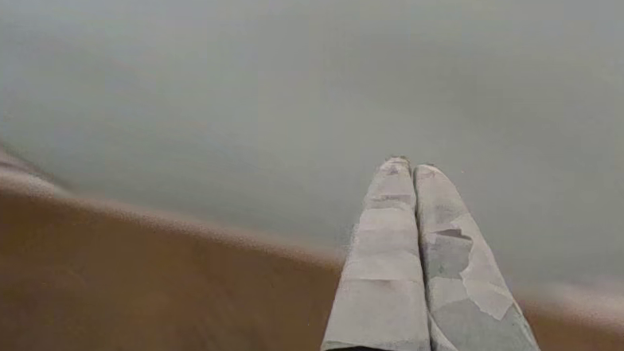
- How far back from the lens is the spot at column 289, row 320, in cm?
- 94.0 cm.
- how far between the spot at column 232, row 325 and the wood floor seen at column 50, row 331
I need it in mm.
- 317 mm.
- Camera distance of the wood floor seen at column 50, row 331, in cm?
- 93.5 cm.
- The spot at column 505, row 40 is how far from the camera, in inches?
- 10.6 in.
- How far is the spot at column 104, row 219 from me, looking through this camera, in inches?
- 39.5 in.
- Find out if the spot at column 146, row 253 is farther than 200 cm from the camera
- No.
